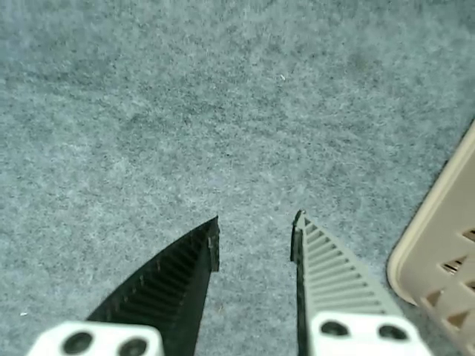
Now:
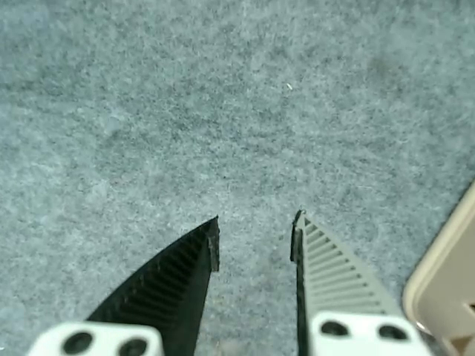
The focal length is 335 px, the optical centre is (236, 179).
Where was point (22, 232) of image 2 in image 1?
[50, 205]
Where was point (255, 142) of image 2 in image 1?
[254, 124]
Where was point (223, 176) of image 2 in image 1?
[227, 154]
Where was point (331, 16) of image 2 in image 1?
[316, 20]
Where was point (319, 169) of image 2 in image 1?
[309, 148]
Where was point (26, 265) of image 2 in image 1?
[52, 234]
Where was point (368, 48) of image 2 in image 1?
[347, 45]
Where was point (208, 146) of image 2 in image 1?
[214, 128]
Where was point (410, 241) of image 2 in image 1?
[388, 212]
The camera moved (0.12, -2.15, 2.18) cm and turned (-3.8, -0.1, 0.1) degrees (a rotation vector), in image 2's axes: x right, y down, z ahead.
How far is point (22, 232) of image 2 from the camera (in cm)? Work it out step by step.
In image 1: (50, 205)
Lens distortion: small
Without the rotation = (50, 205) rotated by (3.8, 0.1, -0.1) degrees = (51, 183)
Disparity in y = 183 - 232 = -49 px
Pixels from centre = 183 - 179 = 4 px
Depth = (focal length × move down - pixels from centre × move ahead) / disparity = (335 × (-2.15) - 4 × 2.18) / (-49) = (-720.25 - 8.72) / (-49) = -728.97 / (-49) = 14.9 cm
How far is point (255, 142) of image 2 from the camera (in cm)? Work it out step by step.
In image 1: (254, 124)
Lens distortion: small
Without the rotation = (254, 124) rotated by (3.8, 0.1, -0.1) degrees = (255, 101)
Disparity in y = 101 - 142 = -41 px
Pixels from centre = 101 - 179 = -78 px
Depth = (focal length × move down - pixels from centre × move ahead) / disparity = (335 × (-2.15) - (-78) × 2.18) / (-41) = (-720.25 - (-170.04)) / (-41) = -550.21 / (-41) = 13.4 cm
